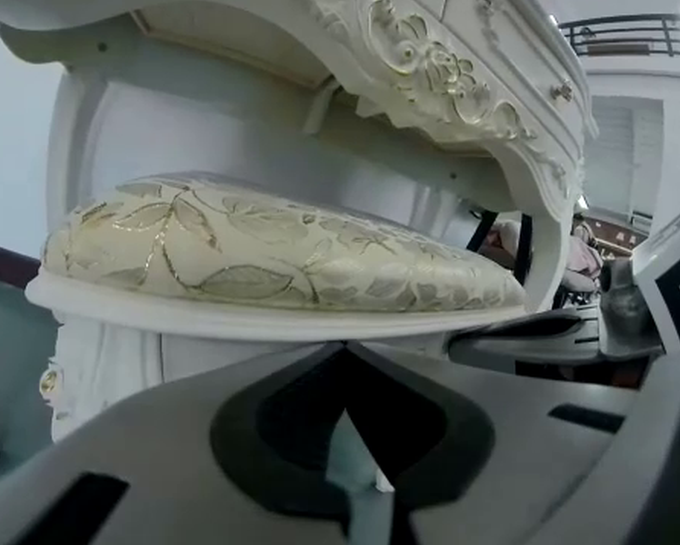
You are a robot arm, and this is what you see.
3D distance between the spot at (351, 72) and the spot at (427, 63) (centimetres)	5.8
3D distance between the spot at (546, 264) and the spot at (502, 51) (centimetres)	41.1
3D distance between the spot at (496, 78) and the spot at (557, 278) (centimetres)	41.8
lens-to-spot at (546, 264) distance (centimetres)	37.9
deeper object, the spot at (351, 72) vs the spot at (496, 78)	spot at (496, 78)
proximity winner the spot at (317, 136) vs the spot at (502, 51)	spot at (502, 51)
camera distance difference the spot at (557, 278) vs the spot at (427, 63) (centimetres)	25.4
